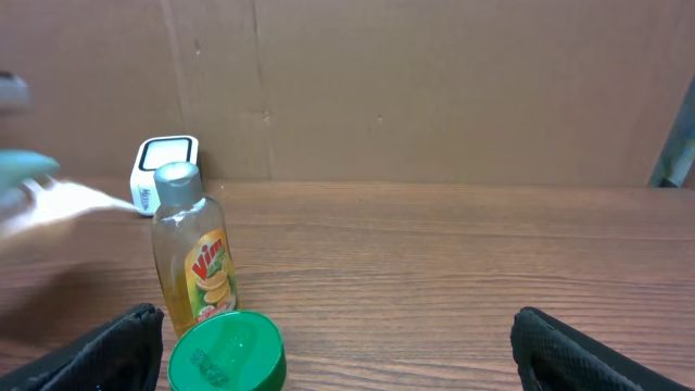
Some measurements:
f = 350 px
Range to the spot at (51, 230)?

About 491 mm from the camera.

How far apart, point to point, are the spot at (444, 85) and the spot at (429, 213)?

That's roughly 203 mm.

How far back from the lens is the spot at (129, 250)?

446 mm from the camera.

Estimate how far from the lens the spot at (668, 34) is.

It's roughly 495 mm from the lens.

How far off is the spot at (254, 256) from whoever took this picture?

Close to 434 mm.

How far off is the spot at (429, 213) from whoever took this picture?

Somewhere near 528 mm.

